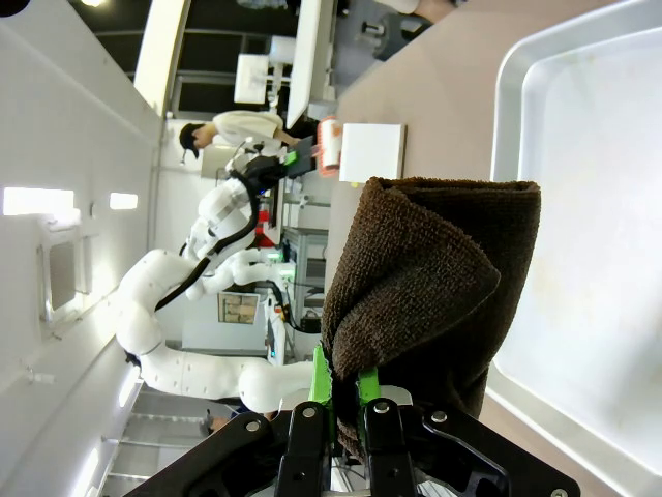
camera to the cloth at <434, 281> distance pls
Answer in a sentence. It's 0.11 m away.
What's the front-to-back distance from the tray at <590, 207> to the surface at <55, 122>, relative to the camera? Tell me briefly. About 1.86 m.
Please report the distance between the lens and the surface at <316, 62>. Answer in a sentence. It's 1.75 m away.
